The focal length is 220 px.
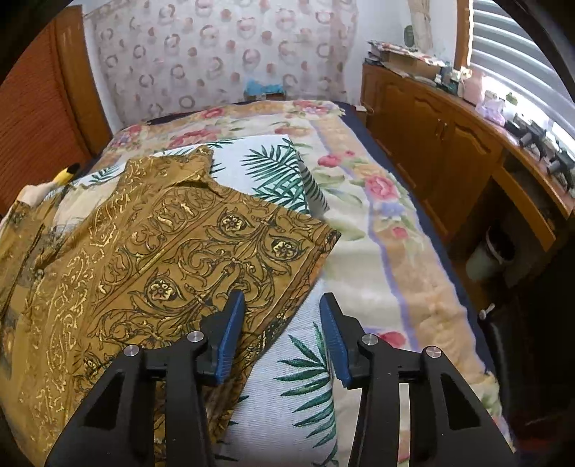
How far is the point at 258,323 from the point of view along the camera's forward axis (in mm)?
112

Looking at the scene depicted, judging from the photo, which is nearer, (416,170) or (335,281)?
(335,281)

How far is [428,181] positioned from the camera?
103.1cm

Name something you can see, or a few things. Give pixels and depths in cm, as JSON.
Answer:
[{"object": "palm-leaf sheet", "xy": [288, 395], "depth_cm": 9.2}, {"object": "floral bedspread", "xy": [377, 201], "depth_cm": 56.3}, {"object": "wooden cabinet", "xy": [431, 144], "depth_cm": 91.6}]

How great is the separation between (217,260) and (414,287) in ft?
1.366

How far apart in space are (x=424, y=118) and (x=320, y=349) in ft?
4.381

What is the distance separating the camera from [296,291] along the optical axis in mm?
125

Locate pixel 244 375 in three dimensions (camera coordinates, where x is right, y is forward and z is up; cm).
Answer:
(-1.9, 9.8, -7.1)

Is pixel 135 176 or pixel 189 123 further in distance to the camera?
pixel 189 123

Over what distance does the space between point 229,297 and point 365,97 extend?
208.5 centimetres

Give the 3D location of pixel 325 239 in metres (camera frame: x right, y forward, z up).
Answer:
(0.030, 0.149, -0.001)

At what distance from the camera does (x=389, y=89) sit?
45.82 inches

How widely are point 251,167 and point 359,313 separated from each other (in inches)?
12.26

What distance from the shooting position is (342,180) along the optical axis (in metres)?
0.625

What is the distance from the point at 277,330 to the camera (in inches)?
4.47

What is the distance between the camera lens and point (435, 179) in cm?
96.2

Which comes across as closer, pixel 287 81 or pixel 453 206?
pixel 453 206

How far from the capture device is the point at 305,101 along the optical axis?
1.124 m
